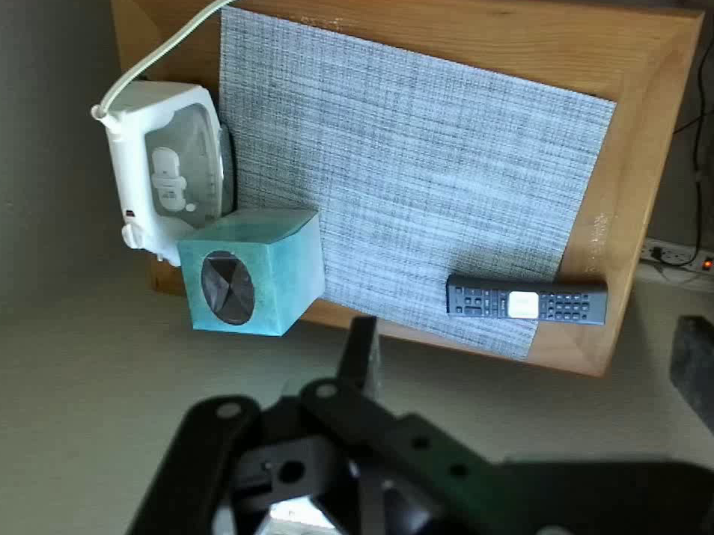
[request] What's the distance to the remote at column 482, row 298 from the camera position?
a) 222.0 cm
b) 120.9 cm
c) 65.8 cm
[reply] c) 65.8 cm
[request] The remote at column 482, row 298 less wide than 8.6 cm?
a) No
b) Yes
[reply] b) Yes
[request] How long is the remote at column 482, row 298, measured along its longest visible side?
a) 51.9 cm
b) 18.5 cm
c) 31.0 cm
[reply] b) 18.5 cm
